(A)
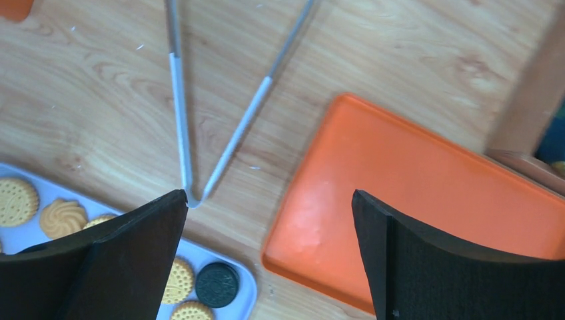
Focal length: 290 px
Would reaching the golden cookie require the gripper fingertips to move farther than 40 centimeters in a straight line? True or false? False.
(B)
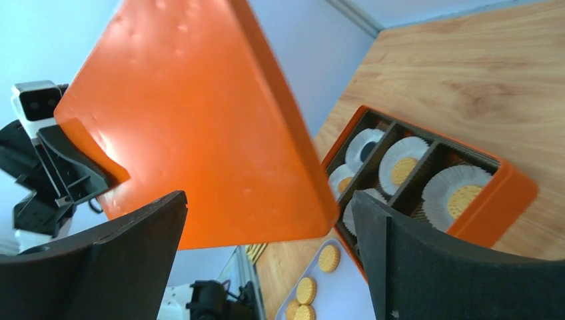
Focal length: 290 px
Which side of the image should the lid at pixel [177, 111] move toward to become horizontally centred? right
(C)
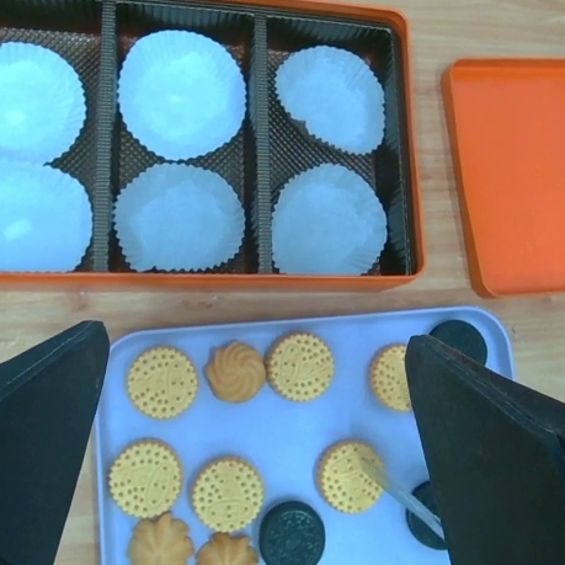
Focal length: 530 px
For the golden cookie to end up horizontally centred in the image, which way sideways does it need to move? right
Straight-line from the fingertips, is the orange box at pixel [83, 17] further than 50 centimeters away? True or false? False.
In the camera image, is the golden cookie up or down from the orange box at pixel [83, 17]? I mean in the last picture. down
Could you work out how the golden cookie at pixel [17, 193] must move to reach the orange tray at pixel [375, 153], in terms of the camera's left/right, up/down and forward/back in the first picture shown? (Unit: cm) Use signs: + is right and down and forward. [35.4, -3.9, 3.3]
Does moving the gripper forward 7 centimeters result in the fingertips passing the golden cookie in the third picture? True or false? False.
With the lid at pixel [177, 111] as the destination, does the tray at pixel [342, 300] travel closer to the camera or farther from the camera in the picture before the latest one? closer
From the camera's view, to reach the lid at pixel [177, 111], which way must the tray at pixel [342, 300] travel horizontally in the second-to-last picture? left
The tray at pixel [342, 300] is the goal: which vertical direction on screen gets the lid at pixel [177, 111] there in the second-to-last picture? down
